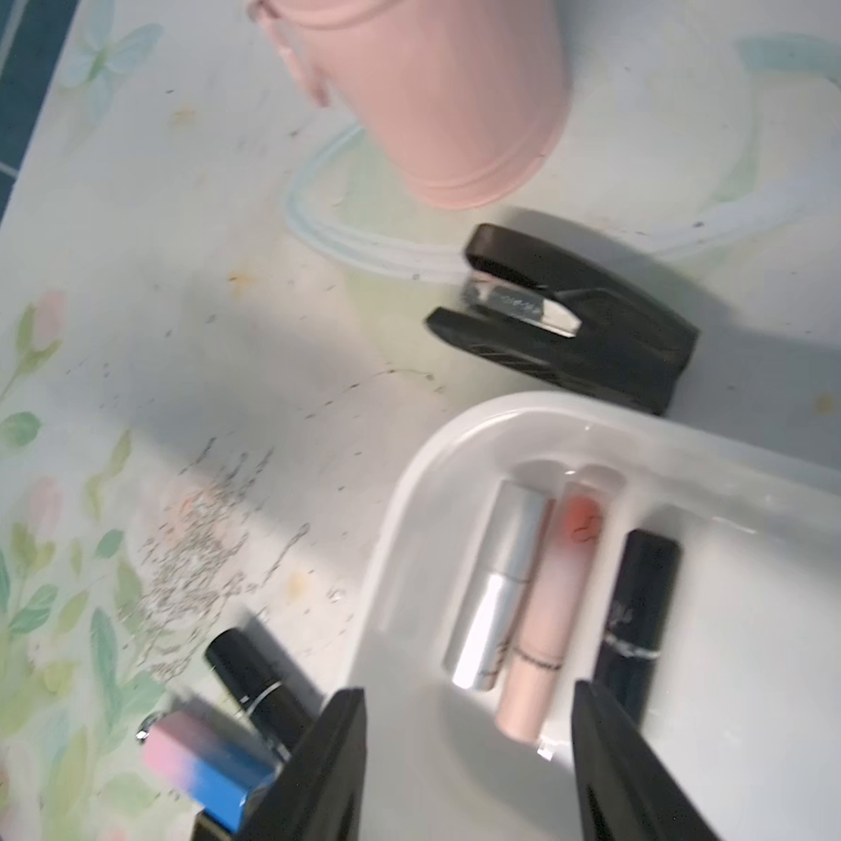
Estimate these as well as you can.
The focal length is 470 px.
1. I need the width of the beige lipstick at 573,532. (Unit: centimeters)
Looks like 1.9 centimeters.
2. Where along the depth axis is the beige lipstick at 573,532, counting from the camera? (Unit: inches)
7.0 inches.
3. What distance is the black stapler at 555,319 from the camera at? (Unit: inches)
7.2 inches from the camera.
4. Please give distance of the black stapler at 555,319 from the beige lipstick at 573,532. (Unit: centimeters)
Approximately 7.6 centimeters.
